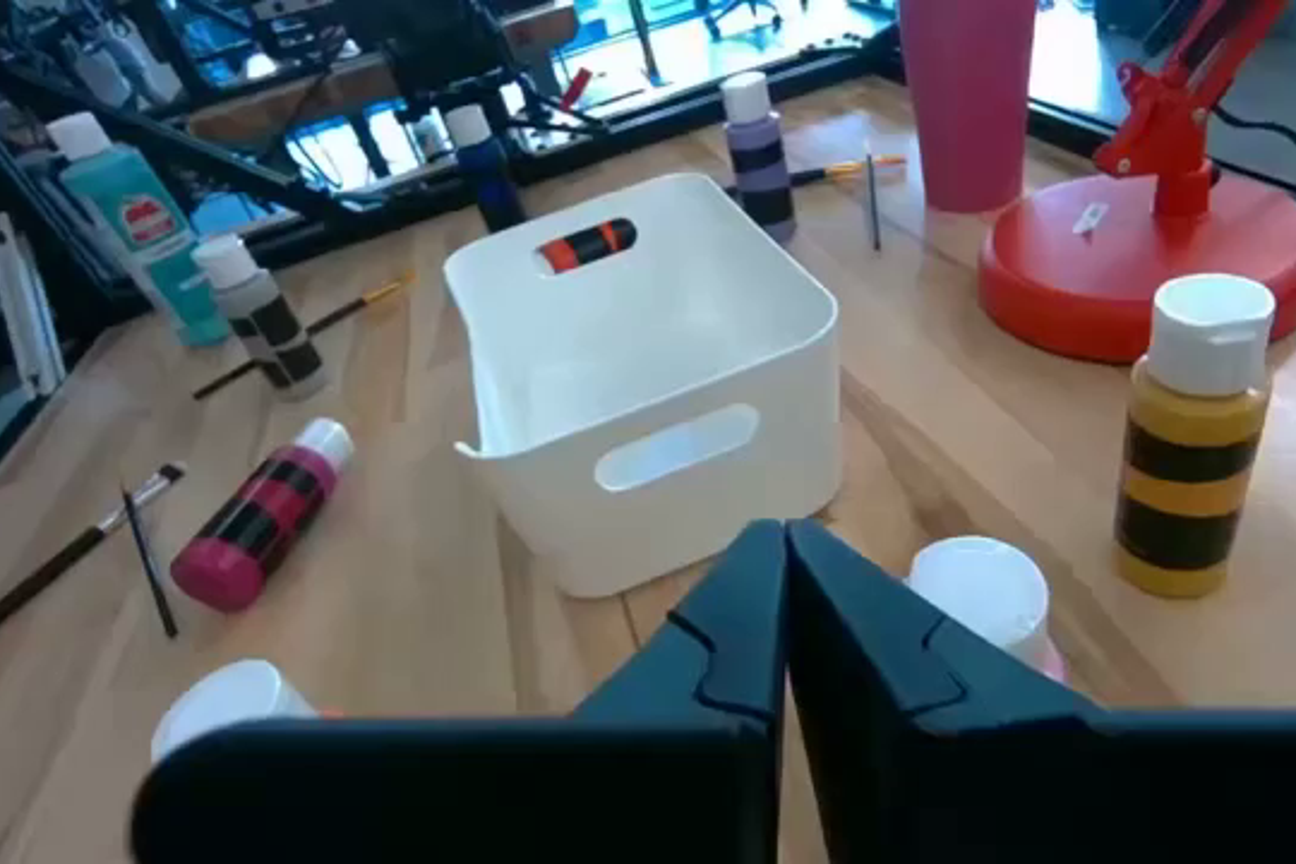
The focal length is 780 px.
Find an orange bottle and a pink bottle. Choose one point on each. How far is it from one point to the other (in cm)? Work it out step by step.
Orange bottle: at (1198, 373), depth ≈ 19.7 cm
Pink bottle: at (963, 34), depth ≈ 41.7 cm
Gap across the image ≈ 19.6 cm
Depth gap = 41.7 - 19.7 = 22.0 cm
Distance = √(gap across the image² + depth gap²) = √(19.6² + 22.0²) = 29.5 cm
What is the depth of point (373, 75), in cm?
151.7
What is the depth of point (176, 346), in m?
0.599
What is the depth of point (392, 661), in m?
0.296
